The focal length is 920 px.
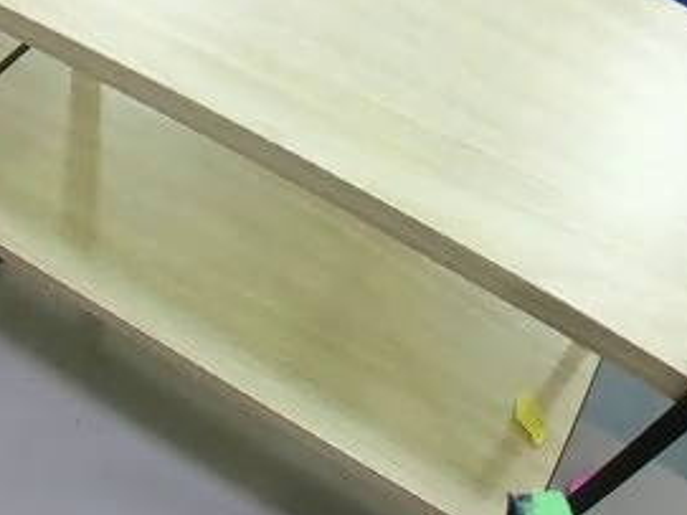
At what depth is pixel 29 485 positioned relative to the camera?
1.831 feet

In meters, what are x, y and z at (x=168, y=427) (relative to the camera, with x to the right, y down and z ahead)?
(-0.117, 0.115, 0.603)

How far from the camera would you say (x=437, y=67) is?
1.143 feet

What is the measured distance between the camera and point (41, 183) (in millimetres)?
499

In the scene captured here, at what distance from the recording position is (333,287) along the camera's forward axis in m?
0.498

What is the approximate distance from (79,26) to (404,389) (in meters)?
0.249

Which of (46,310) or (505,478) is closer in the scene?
(505,478)

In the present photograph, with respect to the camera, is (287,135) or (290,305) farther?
(290,305)

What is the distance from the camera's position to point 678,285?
1.017 ft

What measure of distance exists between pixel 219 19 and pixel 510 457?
265 millimetres

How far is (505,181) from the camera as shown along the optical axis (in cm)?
32.2

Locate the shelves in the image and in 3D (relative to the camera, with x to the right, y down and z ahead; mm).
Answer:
(401, 3), at (26, -103, 365)

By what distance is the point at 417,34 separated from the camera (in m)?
0.357

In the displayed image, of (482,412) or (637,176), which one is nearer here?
(637,176)

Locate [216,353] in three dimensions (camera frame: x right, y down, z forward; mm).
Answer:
(-64, 49, 463)

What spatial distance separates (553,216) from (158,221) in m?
0.255

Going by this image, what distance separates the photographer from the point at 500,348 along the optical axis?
0.497 meters

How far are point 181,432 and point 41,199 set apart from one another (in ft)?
0.646
